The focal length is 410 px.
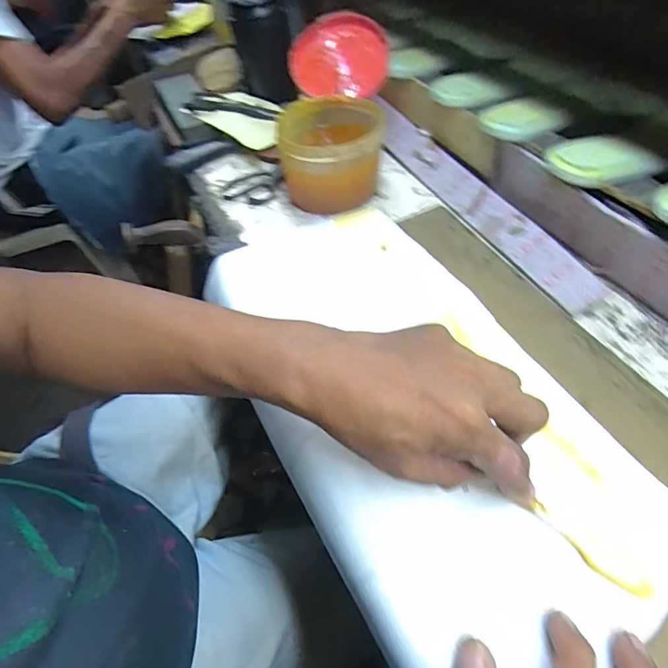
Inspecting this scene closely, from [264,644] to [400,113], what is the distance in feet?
2.086

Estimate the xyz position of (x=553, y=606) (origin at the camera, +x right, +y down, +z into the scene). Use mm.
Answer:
(123, 153, 230)

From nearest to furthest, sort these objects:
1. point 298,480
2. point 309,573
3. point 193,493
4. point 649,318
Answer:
point 298,480 < point 649,318 < point 309,573 < point 193,493

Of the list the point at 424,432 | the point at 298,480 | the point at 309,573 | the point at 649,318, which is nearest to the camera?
the point at 424,432

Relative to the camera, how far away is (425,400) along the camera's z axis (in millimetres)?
212

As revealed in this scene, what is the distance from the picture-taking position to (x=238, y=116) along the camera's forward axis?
61.1 centimetres

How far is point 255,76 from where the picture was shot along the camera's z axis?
672mm

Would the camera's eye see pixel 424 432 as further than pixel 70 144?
No

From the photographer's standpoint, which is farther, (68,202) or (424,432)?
(68,202)

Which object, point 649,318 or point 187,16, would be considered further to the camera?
point 187,16

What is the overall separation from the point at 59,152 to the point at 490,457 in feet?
3.943

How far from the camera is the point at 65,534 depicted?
0.947 feet

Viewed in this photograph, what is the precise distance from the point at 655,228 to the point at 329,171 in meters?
0.301

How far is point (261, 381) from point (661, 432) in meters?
0.291

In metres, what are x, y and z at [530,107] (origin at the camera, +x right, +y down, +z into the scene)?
(0.205, -0.237, 0.428)

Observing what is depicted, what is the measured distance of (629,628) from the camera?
0.722ft

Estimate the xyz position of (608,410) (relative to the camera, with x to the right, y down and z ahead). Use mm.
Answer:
(207, 58, 309)

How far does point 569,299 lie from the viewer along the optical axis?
1.216 feet

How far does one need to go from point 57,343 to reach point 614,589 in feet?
1.222

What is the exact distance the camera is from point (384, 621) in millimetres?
242

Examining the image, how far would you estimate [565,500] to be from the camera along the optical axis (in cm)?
25.8

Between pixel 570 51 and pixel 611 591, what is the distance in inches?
25.67

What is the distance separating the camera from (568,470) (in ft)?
0.878
